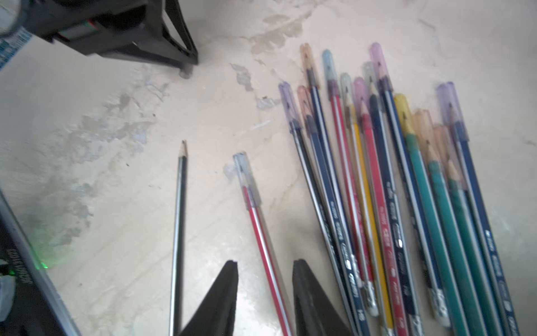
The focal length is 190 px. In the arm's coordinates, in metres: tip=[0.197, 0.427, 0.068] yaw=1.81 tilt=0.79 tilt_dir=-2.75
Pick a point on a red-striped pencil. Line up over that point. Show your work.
Red-striped pencil: at (259, 232)
Going straight down, the gripper lands at: (277, 260)
Gap right in the image ≈ -0.014 m
Gap up in the image ≈ 0.019 m
Image right, in the arm's axes = (cos(yaw), sin(yaw)) = (cos(1.81), sin(1.81)) = (-0.237, 0.972)
Image up, in the arm's axes = (-sin(yaw), cos(yaw)) = (-0.972, -0.237)
Move = gap right * image right + gap up * image up = -0.014 * (-0.237, 0.972) + 0.019 * (-0.972, -0.237) = (-0.015, -0.018) m
New position = tip + move = (0.197, 0.427) + (-0.015, -0.018) = (0.182, 0.409) m
Length of the move = sqrt((-0.015)^2 + (-0.018)^2) = 0.023 m
Lined up to begin with (within 0.02 m)? 0.023 >= 0.02, so no
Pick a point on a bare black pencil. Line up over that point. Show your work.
Bare black pencil: at (180, 217)
Going straight down, the gripper lands at: (277, 260)
Gap right in the image ≈ -0.084 m
Gap up in the image ≈ 0.030 m
Image right, in the arm's axes = (cos(yaw), sin(yaw)) = (cos(1.81), sin(1.81)) = (-0.237, 0.972)
Image up, in the arm's axes = (-sin(yaw), cos(yaw)) = (-0.972, -0.237)
Move = gap right * image right + gap up * image up = -0.084 * (-0.237, 0.972) + 0.030 * (-0.972, -0.237) = (-0.009, -0.089) m
New position = tip + move = (0.197, 0.427) + (-0.009, -0.089) = (0.188, 0.338) m
Length of the move = sqrt((-0.009)^2 + (-0.089)^2) = 0.089 m
Lined up to begin with (within 0.02 m)? 0.089 >= 0.02, so no
